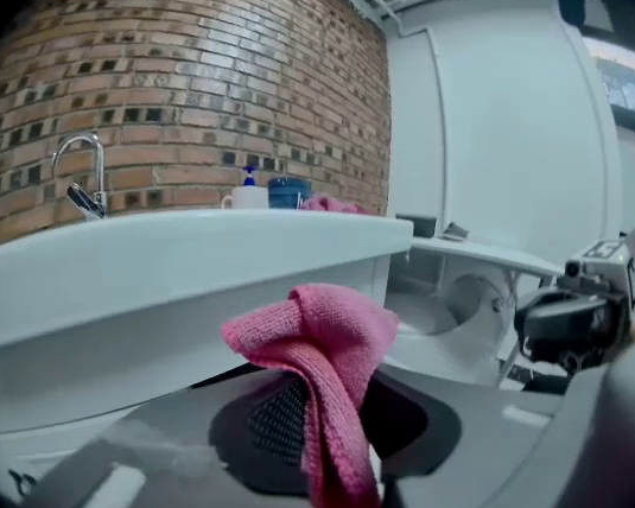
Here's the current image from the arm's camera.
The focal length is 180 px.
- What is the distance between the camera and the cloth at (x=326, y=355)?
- 7.8 cm.
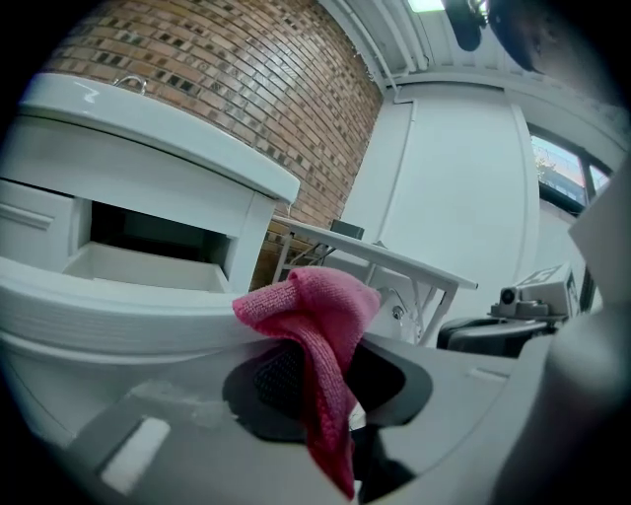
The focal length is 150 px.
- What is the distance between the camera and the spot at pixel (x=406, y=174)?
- 92.8 cm.
